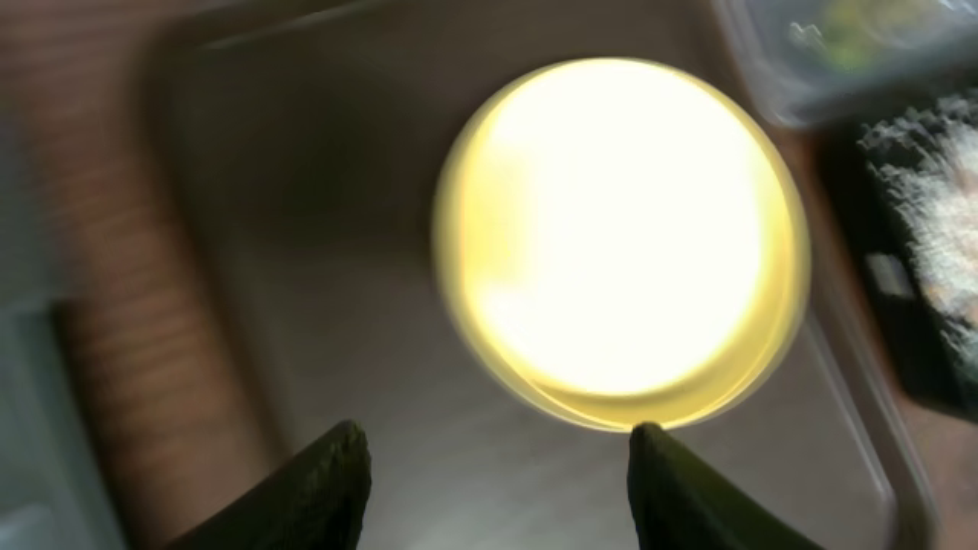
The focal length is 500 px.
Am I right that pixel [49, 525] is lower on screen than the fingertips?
Yes.
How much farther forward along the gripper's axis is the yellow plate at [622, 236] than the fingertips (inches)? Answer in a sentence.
The remaining forward travel before the fingers are even with the yellow plate at [622, 236] is 7.1 in.
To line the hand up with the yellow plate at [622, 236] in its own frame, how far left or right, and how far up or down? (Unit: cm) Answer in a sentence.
The in-plane displacement from the gripper axis to the yellow plate at [622, 236] amounts to 7.0 cm right and 2.6 cm down.
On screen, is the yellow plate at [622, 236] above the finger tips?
Yes.
